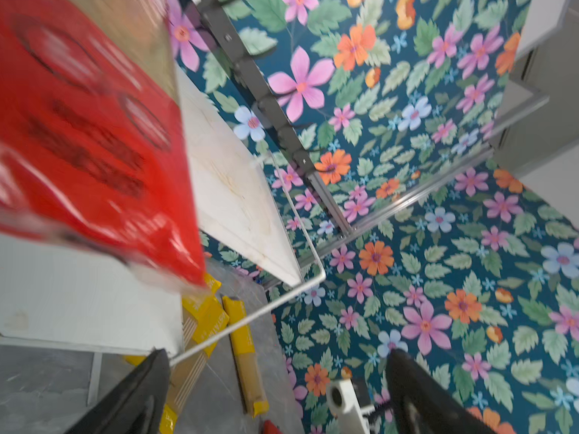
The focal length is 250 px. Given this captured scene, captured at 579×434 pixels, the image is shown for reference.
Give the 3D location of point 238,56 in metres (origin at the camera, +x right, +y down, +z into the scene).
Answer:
(-0.082, -0.236, 0.399)

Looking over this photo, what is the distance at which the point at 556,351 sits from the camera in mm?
647

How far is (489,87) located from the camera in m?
0.680

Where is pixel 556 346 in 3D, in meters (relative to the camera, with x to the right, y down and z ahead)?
(0.659, 0.298, 0.651)

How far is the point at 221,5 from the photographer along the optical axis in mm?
336

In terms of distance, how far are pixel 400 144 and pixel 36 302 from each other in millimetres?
787

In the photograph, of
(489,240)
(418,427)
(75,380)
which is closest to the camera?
(418,427)

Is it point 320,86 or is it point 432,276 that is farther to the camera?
point 432,276

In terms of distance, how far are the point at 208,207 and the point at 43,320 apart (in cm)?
17.2

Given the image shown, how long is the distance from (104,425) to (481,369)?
0.905 m

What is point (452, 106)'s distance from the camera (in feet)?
2.250

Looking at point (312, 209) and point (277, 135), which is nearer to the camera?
point (277, 135)

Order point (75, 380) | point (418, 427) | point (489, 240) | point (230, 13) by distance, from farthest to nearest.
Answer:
point (489, 240) > point (230, 13) > point (75, 380) > point (418, 427)

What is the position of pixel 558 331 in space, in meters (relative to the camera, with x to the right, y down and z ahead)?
(0.673, 0.268, 0.659)

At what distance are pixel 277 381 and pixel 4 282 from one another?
2.393ft

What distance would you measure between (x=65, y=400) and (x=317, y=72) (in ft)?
2.014

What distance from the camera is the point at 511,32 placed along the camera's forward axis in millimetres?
572

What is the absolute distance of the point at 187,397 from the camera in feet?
1.526

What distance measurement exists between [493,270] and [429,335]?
25.6cm

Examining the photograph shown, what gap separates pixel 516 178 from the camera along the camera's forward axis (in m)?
0.880

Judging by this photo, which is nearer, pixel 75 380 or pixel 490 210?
pixel 75 380

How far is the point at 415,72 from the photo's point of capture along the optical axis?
0.567m

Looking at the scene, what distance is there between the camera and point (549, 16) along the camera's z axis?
72.7cm
